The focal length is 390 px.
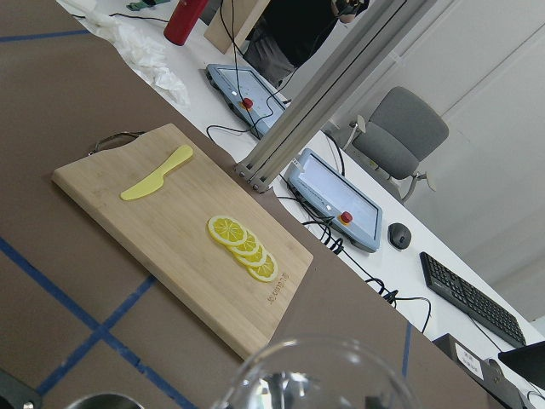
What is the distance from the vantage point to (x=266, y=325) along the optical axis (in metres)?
0.506

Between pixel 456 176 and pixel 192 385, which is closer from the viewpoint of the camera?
pixel 192 385

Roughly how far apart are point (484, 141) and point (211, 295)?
2343 millimetres

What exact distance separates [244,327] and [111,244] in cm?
18.8

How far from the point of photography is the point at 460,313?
112.7 cm

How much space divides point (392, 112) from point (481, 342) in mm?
1445

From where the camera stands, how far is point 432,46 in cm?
221.2

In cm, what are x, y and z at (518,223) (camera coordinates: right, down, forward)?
(155.4, 13.1, 249.7)

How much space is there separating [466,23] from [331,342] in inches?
84.76

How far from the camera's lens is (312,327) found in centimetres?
57.8

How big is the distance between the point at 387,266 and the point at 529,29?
1.782 meters

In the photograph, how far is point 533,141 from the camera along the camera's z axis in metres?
2.264

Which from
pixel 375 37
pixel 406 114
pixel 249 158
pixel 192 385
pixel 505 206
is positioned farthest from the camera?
pixel 505 206

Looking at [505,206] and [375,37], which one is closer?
[375,37]

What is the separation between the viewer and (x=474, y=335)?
3.592 ft

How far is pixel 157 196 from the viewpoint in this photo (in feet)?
1.743

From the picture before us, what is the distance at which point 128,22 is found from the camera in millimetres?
1035

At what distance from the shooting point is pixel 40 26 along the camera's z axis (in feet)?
2.088

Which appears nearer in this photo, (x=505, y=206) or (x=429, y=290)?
(x=429, y=290)

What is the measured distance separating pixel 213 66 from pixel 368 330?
0.811 metres

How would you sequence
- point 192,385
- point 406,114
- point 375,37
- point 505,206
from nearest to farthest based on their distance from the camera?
point 192,385
point 375,37
point 406,114
point 505,206

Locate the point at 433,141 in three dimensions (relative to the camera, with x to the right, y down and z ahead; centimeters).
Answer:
(92.5, -35.3, 227.1)

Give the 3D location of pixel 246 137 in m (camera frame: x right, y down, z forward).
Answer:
(-0.070, -0.170, 1.021)
